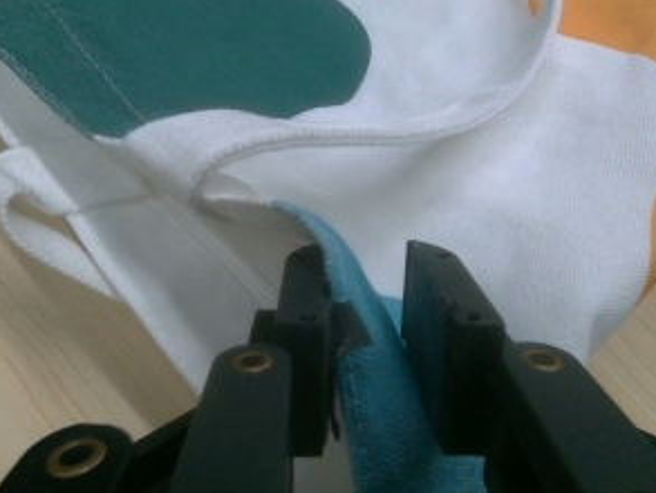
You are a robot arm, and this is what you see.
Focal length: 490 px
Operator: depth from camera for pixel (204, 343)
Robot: around 138 millimeters
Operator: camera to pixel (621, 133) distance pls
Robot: around 211 millimeters
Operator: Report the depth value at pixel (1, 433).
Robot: around 123 millimeters
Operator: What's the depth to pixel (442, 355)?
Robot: around 77 millimeters
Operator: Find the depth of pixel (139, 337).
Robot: around 136 millimeters
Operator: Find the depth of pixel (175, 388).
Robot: around 134 millimeters
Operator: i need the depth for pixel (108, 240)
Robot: around 148 millimeters
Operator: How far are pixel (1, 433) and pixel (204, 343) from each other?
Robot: around 55 millimeters
